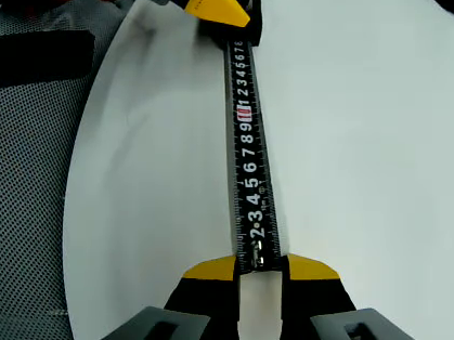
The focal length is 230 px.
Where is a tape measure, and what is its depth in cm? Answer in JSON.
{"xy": [257, 250], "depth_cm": 10.6}
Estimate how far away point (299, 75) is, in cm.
17.9
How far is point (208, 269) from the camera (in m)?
0.086
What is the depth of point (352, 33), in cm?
20.0
